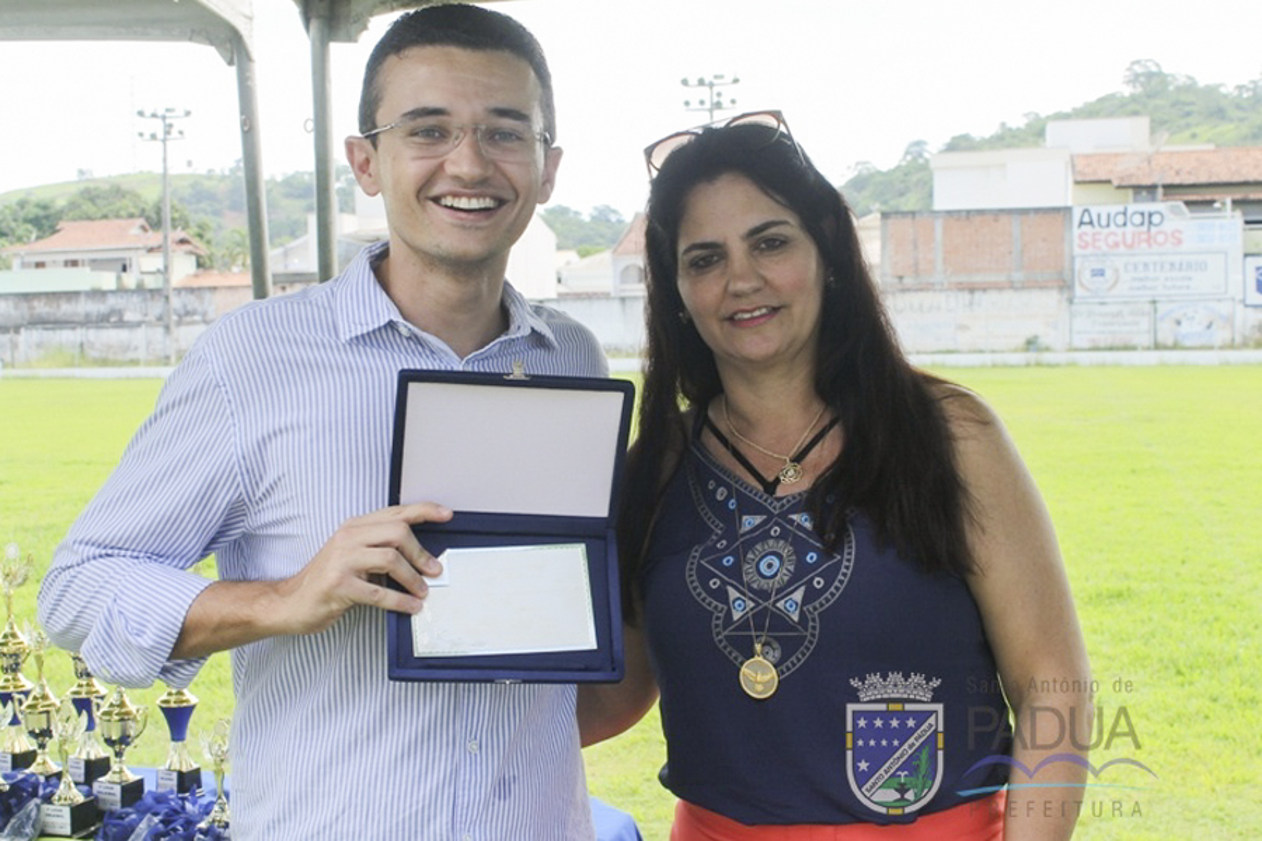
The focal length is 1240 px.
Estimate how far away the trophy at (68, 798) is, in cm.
313.3
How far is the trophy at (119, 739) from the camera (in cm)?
318.9
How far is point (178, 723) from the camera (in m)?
3.275
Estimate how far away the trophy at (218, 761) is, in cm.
300.2
